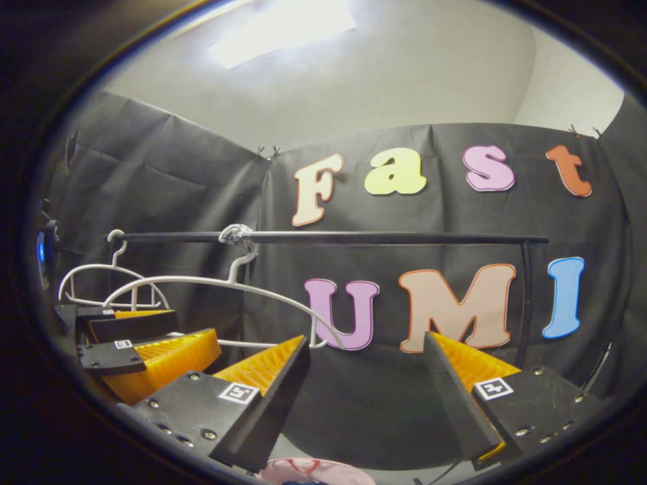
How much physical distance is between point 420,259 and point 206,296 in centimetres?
82.2

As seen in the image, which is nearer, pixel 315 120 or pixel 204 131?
pixel 204 131

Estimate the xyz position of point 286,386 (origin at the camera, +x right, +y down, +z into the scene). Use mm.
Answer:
(-25, 86, 90)

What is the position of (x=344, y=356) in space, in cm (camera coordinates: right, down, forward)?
(5.4, 44.0, 63.8)

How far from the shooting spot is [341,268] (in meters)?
0.73

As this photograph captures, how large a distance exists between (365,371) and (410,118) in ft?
4.38

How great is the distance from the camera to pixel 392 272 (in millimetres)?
624

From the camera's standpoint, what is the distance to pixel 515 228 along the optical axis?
473 millimetres

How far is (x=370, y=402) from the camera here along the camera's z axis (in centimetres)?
52.8

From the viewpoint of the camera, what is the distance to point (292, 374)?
0.10 m

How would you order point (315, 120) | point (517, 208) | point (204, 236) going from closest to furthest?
point (204, 236)
point (517, 208)
point (315, 120)

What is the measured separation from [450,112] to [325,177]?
0.80 metres

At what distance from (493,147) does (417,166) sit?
0.36 m

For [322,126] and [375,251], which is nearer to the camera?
[375,251]

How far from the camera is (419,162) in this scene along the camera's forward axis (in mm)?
726

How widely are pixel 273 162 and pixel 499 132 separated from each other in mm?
1265

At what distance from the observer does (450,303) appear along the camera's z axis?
492 mm

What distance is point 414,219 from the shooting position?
65.3 centimetres

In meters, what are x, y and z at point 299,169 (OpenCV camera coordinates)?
(-0.138, -0.438, 1.082)

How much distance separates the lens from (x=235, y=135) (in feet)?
4.16

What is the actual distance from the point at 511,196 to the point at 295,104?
4.190 feet

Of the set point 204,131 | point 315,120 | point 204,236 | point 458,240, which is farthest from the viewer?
point 315,120

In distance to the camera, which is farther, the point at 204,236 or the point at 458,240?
the point at 204,236
